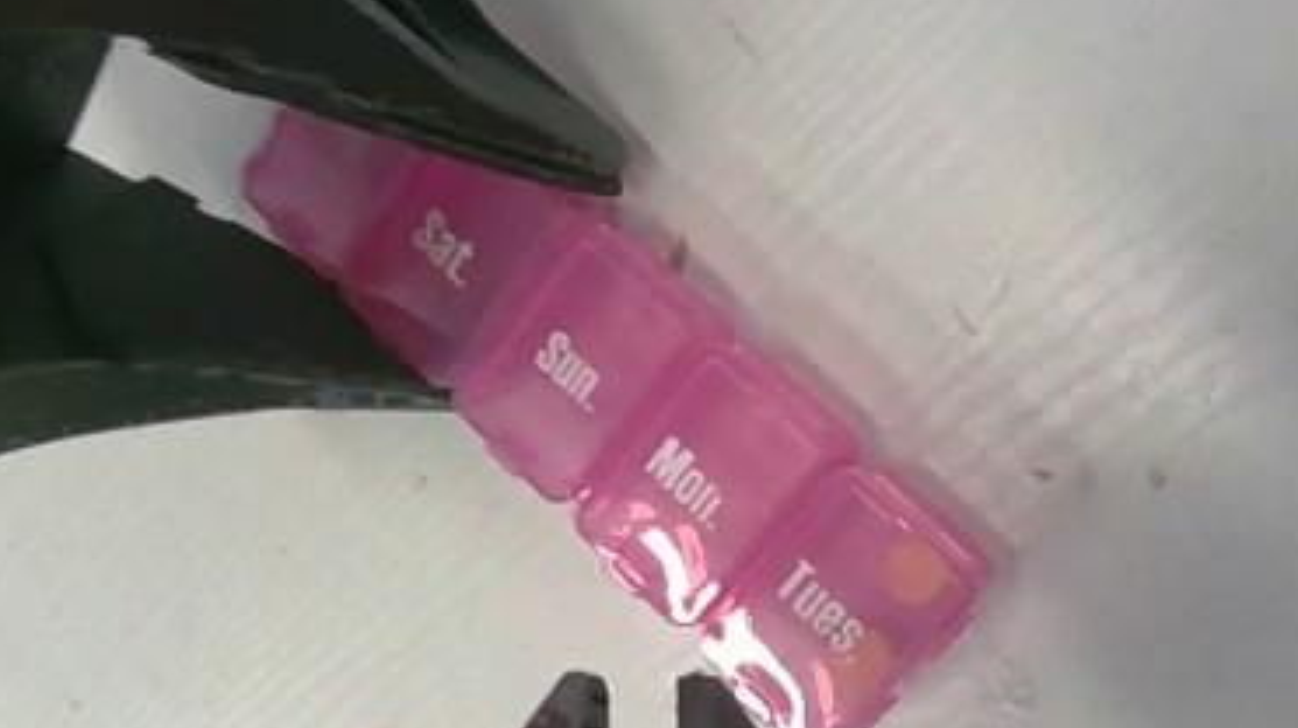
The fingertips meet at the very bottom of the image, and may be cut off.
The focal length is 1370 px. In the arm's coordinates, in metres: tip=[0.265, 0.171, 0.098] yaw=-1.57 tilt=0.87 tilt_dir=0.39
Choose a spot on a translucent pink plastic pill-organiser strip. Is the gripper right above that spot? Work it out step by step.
Translucent pink plastic pill-organiser strip: pixel (725, 495)
Spot straight below the gripper: (808, 628)
Error right in the picture ≈ -0.014 m
Error up in the picture ≈ 0.020 m
Picture right, in the arm's axes = (cos(yaw), sin(yaw)) = (cos(-1.57), sin(-1.57)) = (0.001, -1.000)
Picture up, in the arm's axes = (-sin(yaw), cos(yaw)) = (1.000, 0.001)
Move = error right × picture right + error up × picture up = -0.014 × (0.001, -1.000) + 0.020 × (1.000, 0.001) = (0.020, 0.014) m
New position = tip + move = (0.265, 0.171) + (0.020, 0.014) = (0.285, 0.185) m
Length of the move = √(0.020² + 0.014²) = 0.024 m
Lined up (within 0.02 m)? 0.024 ≥ 0.02, so no
